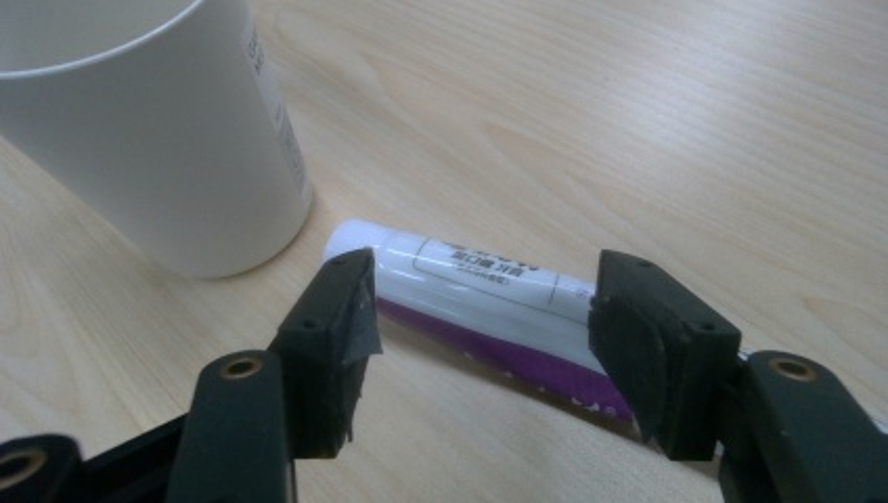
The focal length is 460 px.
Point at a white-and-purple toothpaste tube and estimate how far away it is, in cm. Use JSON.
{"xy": [501, 309], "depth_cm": 14.0}
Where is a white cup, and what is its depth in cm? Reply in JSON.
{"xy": [143, 112], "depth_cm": 10.9}
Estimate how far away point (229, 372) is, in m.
0.065
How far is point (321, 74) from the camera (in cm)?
24.0
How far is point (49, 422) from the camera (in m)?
0.151
